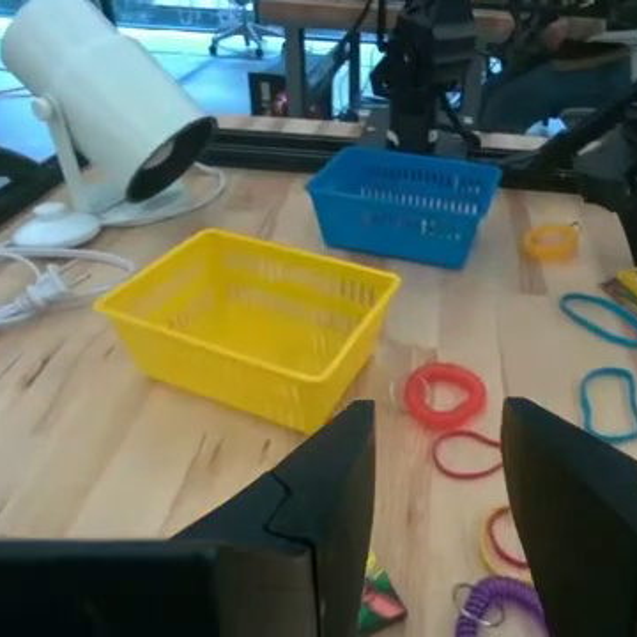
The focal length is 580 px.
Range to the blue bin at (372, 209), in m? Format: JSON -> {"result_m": 0.471}
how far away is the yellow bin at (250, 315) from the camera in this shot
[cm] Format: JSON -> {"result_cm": 41.7}
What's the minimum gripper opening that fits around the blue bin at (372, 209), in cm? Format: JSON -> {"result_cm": 14.7}
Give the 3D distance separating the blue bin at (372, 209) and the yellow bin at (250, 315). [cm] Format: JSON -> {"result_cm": 13.5}
